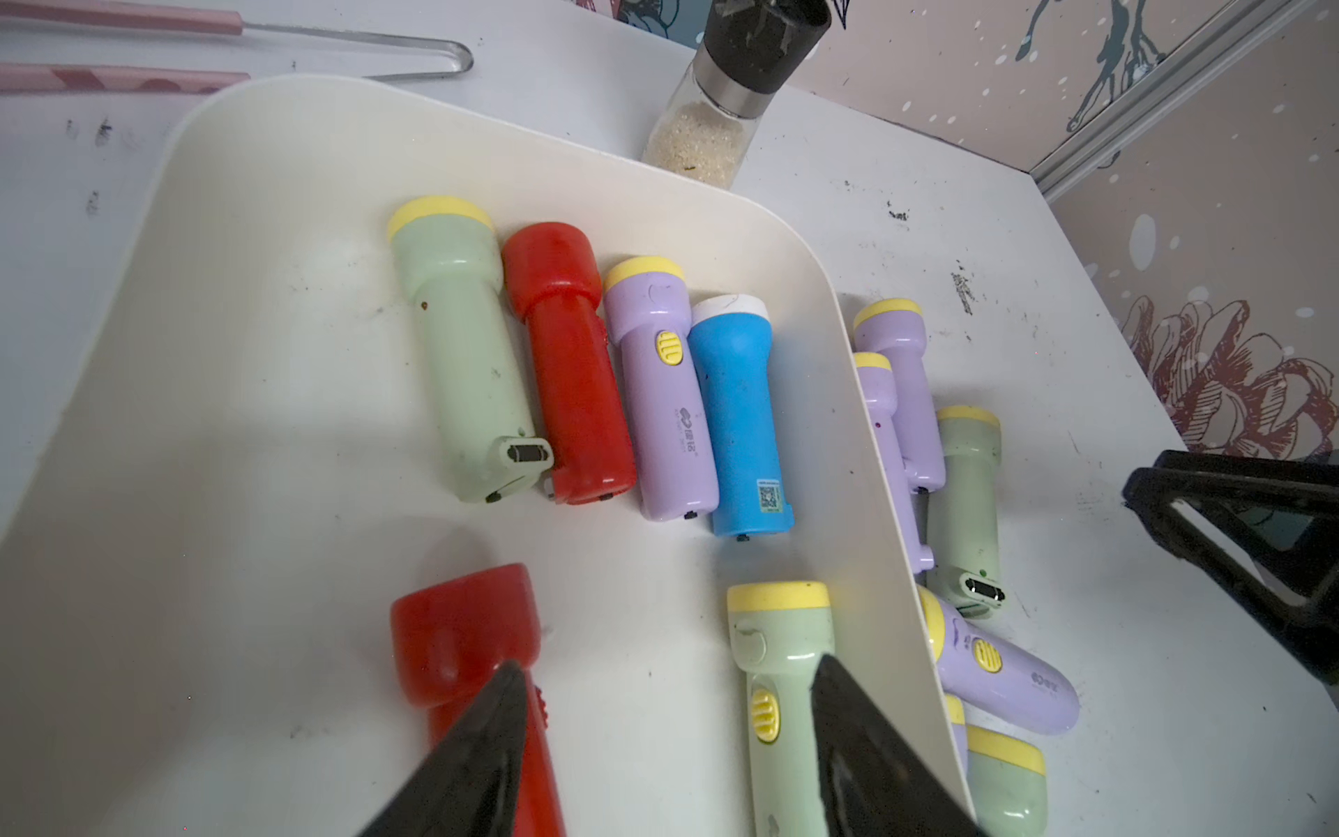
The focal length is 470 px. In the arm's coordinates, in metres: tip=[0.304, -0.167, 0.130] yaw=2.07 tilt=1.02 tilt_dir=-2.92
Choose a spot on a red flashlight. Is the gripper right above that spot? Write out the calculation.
Red flashlight: at (462, 637)
Where the gripper would land: (550, 678)
Gap right in the image: about -0.036 m
Gap up in the image: about 0.011 m
Image right, in the arm's axes = (cos(yaw), sin(yaw)) = (cos(2.07), sin(2.07)) = (-0.479, 0.878)
Image up, in the arm's axes = (-sin(yaw), cos(yaw)) = (-0.878, -0.479)
Move = gap right * image right + gap up * image up = -0.036 * (-0.479, 0.878) + 0.011 * (-0.878, -0.479) = (0.008, -0.037) m
New position = tip + move = (0.304, -0.167) + (0.008, -0.037) = (0.312, -0.204) m
Length of the move = sqrt(0.008^2 + (-0.037)^2) = 0.038 m
Lined up (within 0.02 m)? 0.038 >= 0.02, so no
